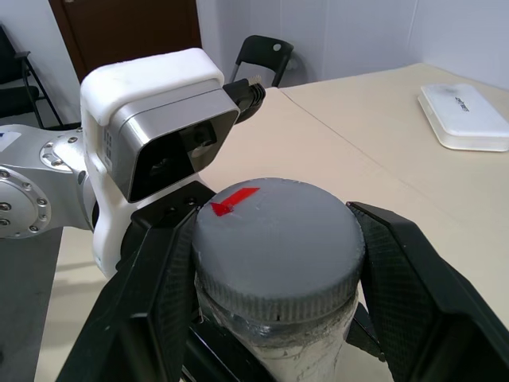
How about the round grey plastic lid, does it exceed 1.1 inches across? (yes/no) Yes.
